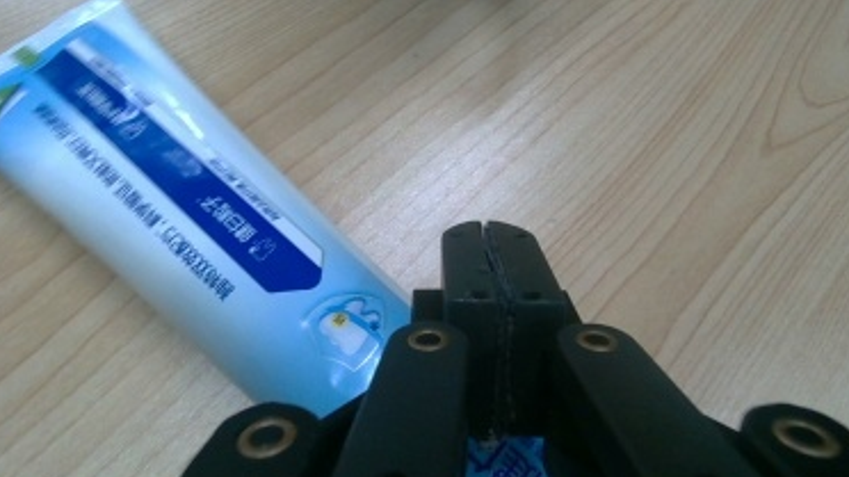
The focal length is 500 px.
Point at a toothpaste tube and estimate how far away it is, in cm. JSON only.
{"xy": [96, 128], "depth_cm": 11.7}
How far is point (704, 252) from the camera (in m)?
0.15
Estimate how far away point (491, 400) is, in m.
0.08
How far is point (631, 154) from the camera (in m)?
0.16
